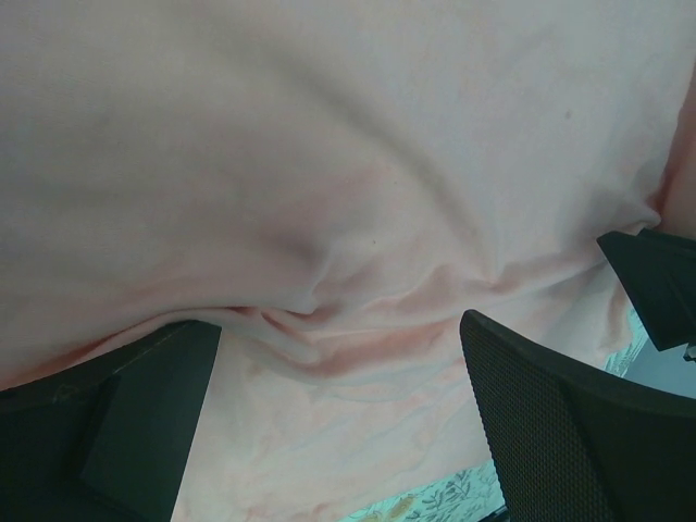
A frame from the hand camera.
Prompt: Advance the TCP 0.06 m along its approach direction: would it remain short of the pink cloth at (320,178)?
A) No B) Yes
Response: A

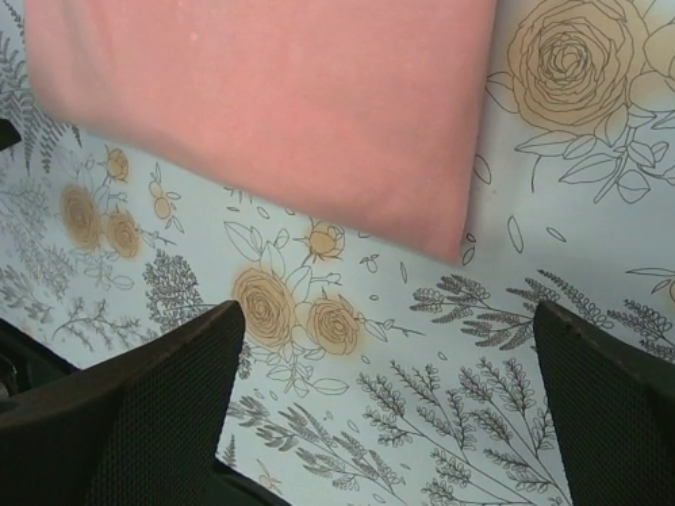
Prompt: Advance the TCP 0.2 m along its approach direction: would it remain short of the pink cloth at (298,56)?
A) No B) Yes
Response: A

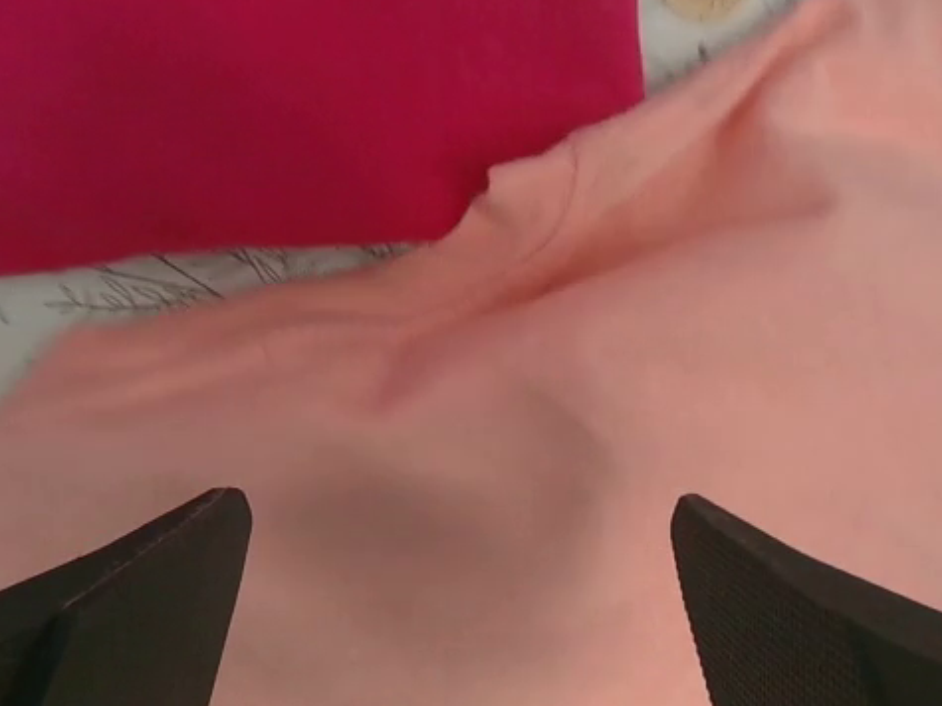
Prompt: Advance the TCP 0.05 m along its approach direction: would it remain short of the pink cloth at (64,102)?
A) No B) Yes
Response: B

